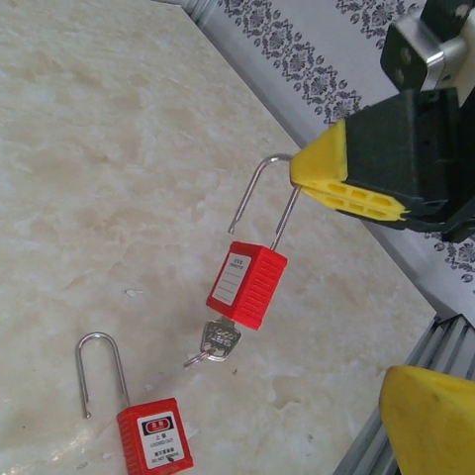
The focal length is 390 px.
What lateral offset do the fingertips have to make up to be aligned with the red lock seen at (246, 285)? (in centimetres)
right by 3.4
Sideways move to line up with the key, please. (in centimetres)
right by 1.9
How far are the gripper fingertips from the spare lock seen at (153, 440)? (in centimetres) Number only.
18.2
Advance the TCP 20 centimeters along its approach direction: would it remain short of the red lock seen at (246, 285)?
no
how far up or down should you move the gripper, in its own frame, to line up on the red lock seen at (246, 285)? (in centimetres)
down by 4.6
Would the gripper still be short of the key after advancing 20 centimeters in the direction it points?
no
